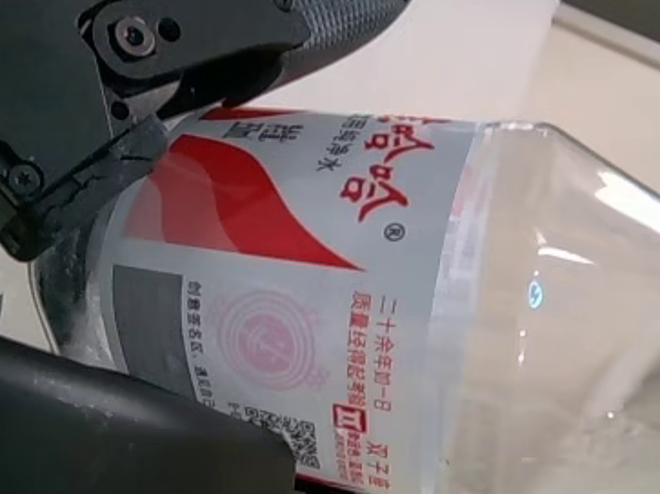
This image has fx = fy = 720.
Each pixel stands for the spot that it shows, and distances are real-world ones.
The vector from the spot at pixel (446, 249) to the spot at pixel (250, 295) has a length of 26 mm.
The direct distance between the spot at pixel (319, 229) and the spot at pixel (202, 227) works out to 16 mm.
The camera sees the spot at pixel (319, 229) at a depth of 92 mm.
The spot at pixel (250, 295) appears at a camera distance of 93 mm.
The z-distance from the camera to the spot at pixel (202, 227) is 97 mm.
Straight-line distance, the spot at pixel (502, 313) to the spot at pixel (80, 202): 52 mm.
Along the camera's viewing axis, the spot at pixel (80, 202) is 82 mm out.
